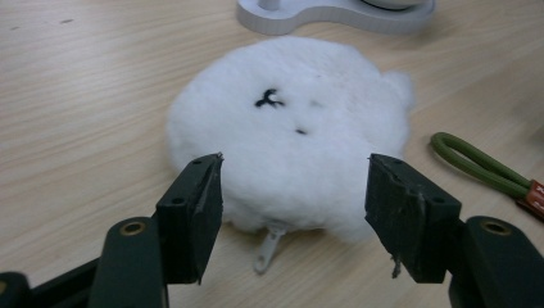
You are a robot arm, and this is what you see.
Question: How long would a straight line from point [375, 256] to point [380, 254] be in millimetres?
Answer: 3

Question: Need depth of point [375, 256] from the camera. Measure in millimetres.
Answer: 137

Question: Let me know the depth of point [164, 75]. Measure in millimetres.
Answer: 183

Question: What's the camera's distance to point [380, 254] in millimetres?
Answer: 138

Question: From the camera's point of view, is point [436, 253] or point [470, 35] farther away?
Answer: point [470, 35]

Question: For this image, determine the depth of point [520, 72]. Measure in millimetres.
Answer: 252

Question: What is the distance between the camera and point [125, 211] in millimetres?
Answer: 130

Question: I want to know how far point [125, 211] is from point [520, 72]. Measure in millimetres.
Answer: 336

